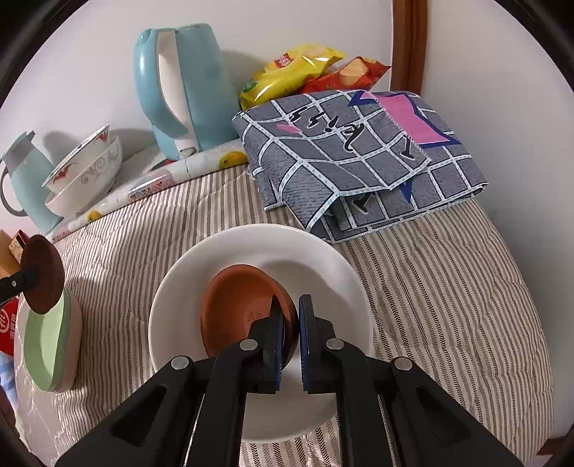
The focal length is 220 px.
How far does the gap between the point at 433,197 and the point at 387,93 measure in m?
0.17

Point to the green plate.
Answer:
(47, 350)

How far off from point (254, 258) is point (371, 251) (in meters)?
0.10

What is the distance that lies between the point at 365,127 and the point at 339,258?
18.1cm

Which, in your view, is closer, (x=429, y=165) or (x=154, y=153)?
(x=429, y=165)

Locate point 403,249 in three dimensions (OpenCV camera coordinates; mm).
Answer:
(103, 4, 185)

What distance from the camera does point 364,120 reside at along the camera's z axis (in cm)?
21.7

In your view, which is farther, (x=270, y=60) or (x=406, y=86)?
(x=406, y=86)

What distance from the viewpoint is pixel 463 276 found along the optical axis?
162 millimetres

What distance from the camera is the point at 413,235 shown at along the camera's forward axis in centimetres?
19.3

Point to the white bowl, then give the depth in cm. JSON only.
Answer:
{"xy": [258, 248], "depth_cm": 13.9}

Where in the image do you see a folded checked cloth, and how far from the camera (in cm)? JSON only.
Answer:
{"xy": [359, 158], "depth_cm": 20.5}

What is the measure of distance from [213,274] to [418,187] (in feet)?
0.72

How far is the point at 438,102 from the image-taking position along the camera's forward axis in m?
0.32

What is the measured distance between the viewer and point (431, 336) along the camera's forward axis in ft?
0.46

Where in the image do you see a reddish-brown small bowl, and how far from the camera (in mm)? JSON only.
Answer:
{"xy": [240, 305], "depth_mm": 129}

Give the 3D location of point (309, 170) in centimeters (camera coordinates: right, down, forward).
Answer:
(1.4, -5.5, 15.8)

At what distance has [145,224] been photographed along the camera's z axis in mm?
235

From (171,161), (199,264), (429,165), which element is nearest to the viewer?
(199,264)

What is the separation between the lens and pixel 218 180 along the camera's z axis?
262 mm

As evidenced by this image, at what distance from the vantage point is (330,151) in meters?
0.20
